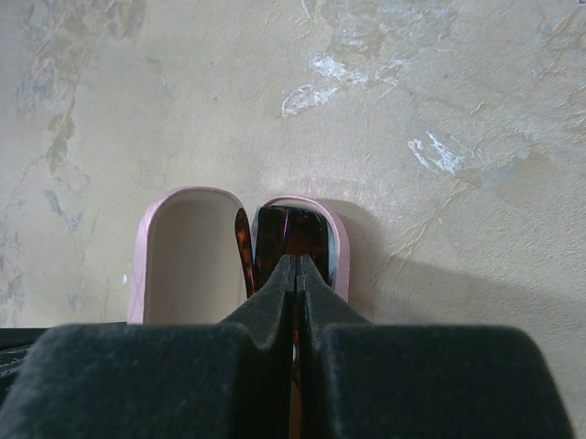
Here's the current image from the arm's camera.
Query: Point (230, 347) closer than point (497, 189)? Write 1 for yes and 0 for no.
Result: 1
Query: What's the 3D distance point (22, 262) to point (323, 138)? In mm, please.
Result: 368
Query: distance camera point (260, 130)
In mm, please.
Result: 206
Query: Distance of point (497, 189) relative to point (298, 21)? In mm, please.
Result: 133
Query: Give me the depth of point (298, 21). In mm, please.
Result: 191
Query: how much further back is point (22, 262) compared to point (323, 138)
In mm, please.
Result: 189
